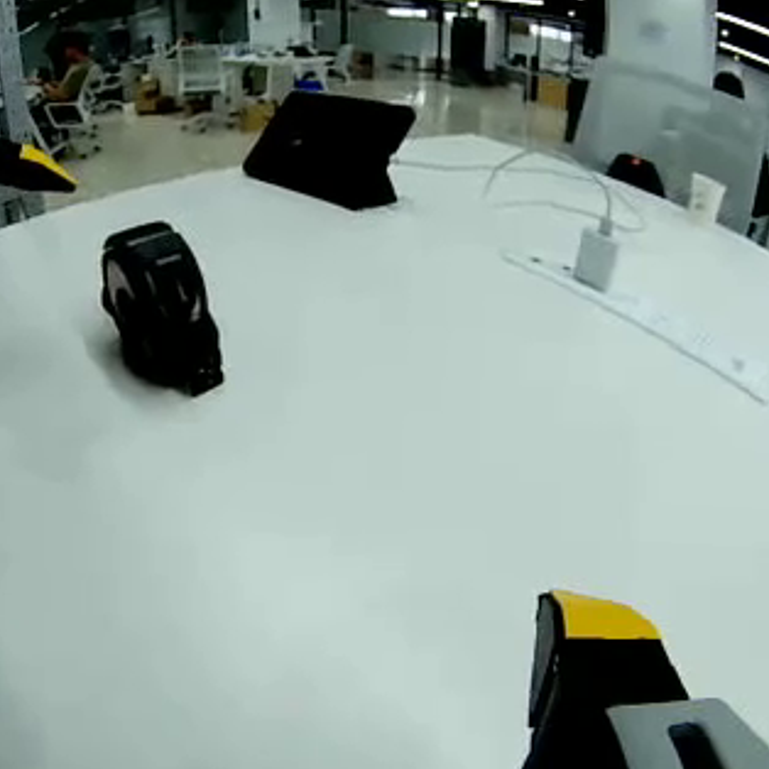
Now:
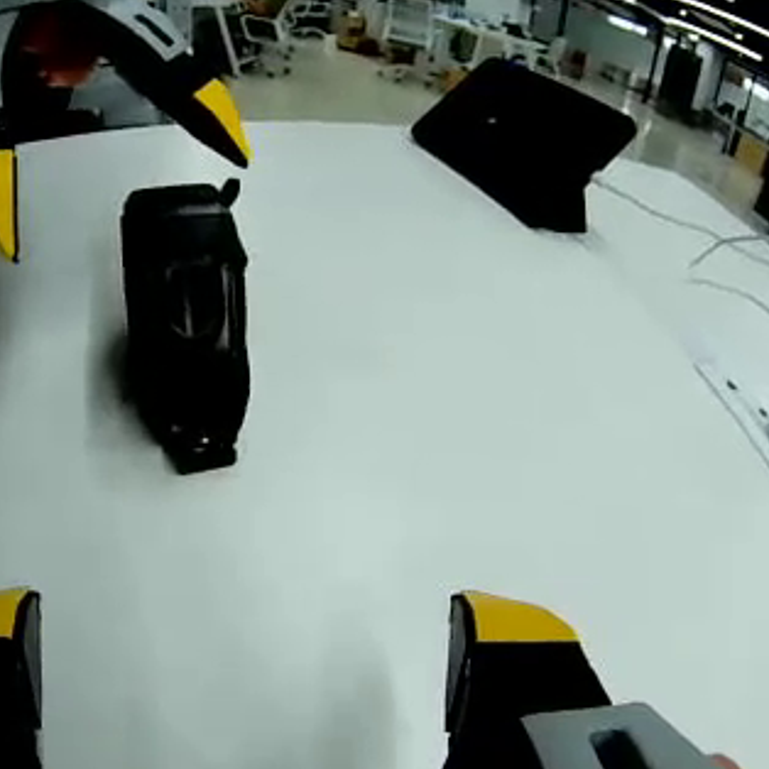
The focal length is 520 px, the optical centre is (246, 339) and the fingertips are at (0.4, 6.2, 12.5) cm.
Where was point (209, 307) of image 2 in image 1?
[188, 287]
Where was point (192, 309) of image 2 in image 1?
[176, 290]
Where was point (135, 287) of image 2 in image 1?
[128, 295]
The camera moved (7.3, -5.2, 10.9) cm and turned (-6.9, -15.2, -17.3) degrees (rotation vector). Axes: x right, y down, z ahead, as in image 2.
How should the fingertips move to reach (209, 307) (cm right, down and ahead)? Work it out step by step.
Match in image 1: (188, 287)
Lens distortion: small
With the camera's turn undone = (188, 287) rotated by (6.9, 15.2, 17.3) degrees = (354, 228)
Disparity in x = 354 - 209 = 145 px
Pixels from centre = 354 - 246 = 108 px
Depth = (focal length * move right - pixels from centre * move ahead) / disparity = (520 * 7.3 - 108 * 10.9) / 145 = (3796 - 1177.2) / 145 = 2618.8 / 145 = 18.1 cm
Right of the camera = (x - centre x) * depth / focal length = (209 - 246) * 18.1 / 520 = -1.3 cm
Down from the camera = (y - centre y) * depth / focal length = (307 - 339) * 18.1 / 520 = -1.1 cm
Offset = (right, down, depth) - fingertips = (-1.3, -1.1, 18.1) - (0.4, 6.2, 12.5) = (-1.7, -7.3, 5.6) cm
Between the fingers? no
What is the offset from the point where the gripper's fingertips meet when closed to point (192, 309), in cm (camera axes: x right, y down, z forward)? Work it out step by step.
Match in image 1: (176, 290)
Lens distortion: small
With the camera's turn undone = (176, 290) rotated by (6.9, 15.2, 17.3) degrees = (341, 228)
Disparity in x = 341 - 192 = 149 px
Pixels from centre = 341 - 246 = 95 px
Depth = (focal length * move right - pixels from centre * move ahead) / disparity = (520 * 7.3 - 95 * 10.9) / 149 = (3796 - 1035.5) / 149 = 2760.5 / 149 = 18.5 cm
Right of the camera = (x - centre x) * depth / focal length = (192 - 246) * 18.5 / 520 = -1.9 cm
Down from the camera = (y - centre y) * depth / focal length = (309 - 339) * 18.5 / 520 = -1.1 cm
Offset = (right, down, depth) - fingertips = (-1.9, -1.1, 18.5) - (0.4, 6.2, 12.5) = (-2.3, -7.3, 6.0) cm
Between the fingers? no
